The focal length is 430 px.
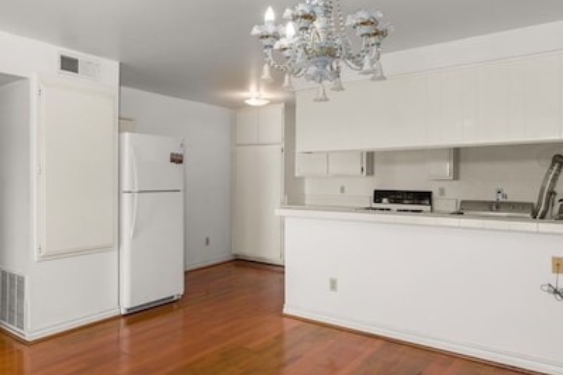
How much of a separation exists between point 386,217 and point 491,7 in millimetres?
1697

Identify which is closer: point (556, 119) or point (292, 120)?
point (556, 119)

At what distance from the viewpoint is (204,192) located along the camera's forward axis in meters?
6.39

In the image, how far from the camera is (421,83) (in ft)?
12.6

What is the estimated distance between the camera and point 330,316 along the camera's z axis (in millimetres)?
4029

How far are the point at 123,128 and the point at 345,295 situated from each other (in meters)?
3.27

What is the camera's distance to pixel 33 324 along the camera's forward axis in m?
3.34

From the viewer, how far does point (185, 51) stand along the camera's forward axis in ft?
12.3

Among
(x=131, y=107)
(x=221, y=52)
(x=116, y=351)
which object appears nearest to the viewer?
(x=116, y=351)

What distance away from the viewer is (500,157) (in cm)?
417

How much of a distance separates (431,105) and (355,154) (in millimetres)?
1351

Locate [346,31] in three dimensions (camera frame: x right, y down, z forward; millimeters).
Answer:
(504, -1237, 3441)

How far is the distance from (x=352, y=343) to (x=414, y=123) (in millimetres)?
1946

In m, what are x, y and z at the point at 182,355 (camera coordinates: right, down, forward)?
(-0.76, 1.27, 3.20)

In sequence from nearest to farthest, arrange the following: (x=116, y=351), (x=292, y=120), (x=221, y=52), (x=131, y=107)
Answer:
1. (x=116, y=351)
2. (x=221, y=52)
3. (x=131, y=107)
4. (x=292, y=120)

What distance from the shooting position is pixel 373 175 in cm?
505

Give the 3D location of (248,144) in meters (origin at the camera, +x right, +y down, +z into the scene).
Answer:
(-0.55, -0.68, 6.72)

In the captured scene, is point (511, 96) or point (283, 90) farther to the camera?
point (283, 90)

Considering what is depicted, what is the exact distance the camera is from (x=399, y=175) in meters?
4.81

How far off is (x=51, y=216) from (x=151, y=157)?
1.19 m

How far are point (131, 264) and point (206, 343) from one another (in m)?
1.18

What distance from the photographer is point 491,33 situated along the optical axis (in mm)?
3563
